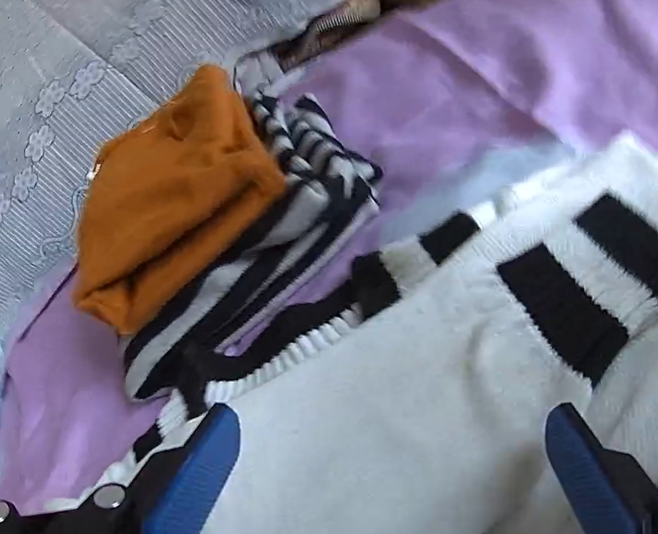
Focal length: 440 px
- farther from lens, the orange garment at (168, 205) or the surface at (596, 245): orange garment at (168, 205)
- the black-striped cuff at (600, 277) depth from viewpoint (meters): 0.14
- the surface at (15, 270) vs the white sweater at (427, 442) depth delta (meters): 0.43
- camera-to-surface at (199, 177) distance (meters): 0.24
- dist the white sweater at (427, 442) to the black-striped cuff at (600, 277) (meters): 0.09
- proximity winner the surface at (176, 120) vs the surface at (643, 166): surface at (643, 166)
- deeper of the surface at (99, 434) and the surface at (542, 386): surface at (99, 434)
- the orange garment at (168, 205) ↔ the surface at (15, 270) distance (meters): 0.51
